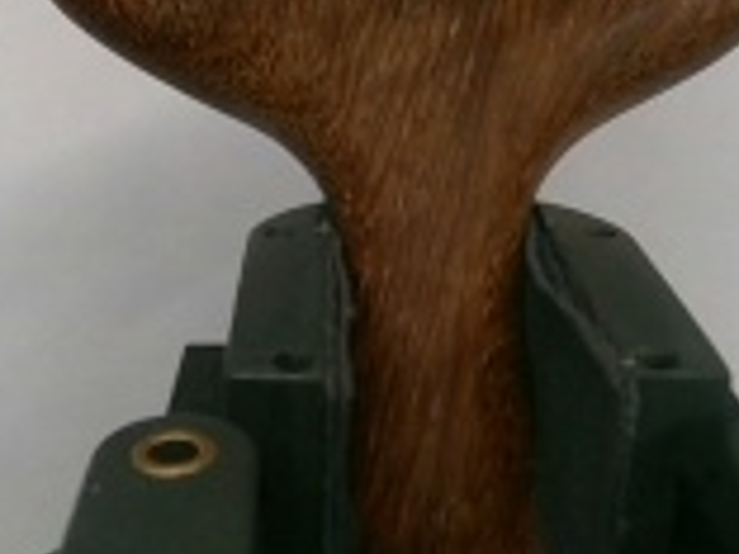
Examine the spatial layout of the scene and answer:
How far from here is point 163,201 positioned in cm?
20.4

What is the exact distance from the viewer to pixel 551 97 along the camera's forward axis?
89 millimetres

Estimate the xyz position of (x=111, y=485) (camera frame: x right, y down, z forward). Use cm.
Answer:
(-1.7, 1.3, 6.6)

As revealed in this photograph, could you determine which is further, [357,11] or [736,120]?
[736,120]

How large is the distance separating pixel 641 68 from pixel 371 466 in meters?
0.042

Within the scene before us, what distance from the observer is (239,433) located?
72 mm

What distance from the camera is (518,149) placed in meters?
0.088

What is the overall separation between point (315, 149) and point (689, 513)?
0.135 feet

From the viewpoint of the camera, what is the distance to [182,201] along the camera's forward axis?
204 millimetres

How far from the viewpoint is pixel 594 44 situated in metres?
0.089

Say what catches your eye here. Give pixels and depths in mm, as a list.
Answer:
- hairbrush (438, 352): 87 mm

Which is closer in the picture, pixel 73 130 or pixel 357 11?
pixel 357 11

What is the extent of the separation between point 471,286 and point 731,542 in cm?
3.0

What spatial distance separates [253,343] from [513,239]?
2.5cm

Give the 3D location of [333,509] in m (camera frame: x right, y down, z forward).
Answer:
(-0.003, 0.017, 0.076)

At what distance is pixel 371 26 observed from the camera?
0.086 m

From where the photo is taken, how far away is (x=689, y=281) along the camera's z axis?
0.637 feet

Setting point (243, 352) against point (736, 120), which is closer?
point (243, 352)
